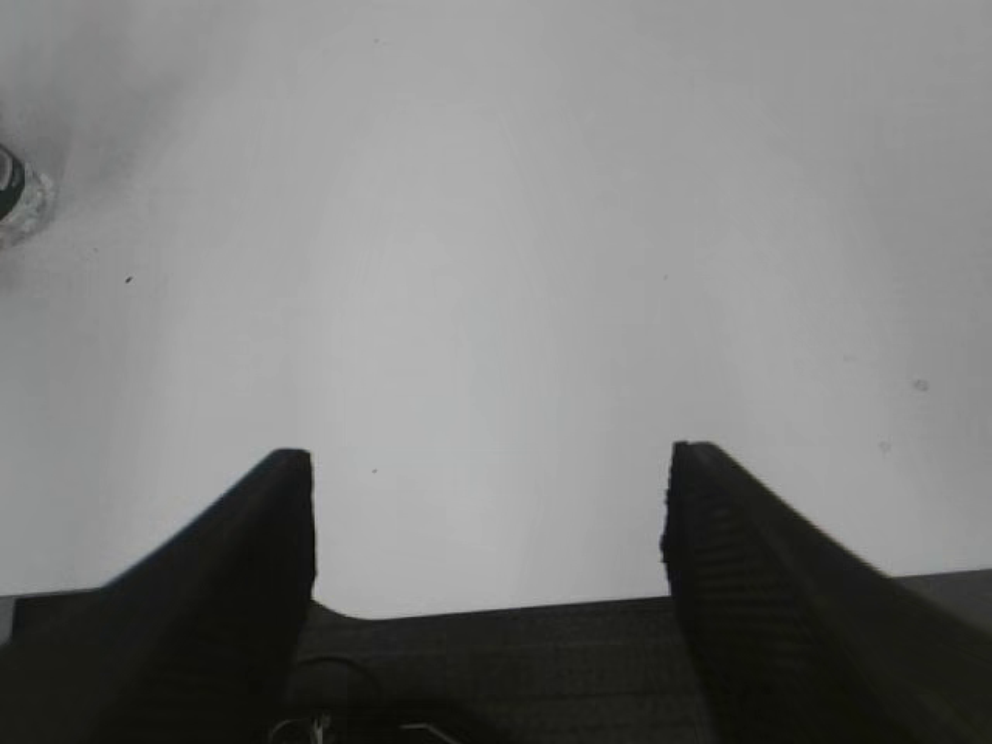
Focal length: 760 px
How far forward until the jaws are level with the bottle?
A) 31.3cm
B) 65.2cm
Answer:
A
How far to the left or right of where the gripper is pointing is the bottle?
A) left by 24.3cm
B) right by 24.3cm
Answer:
A
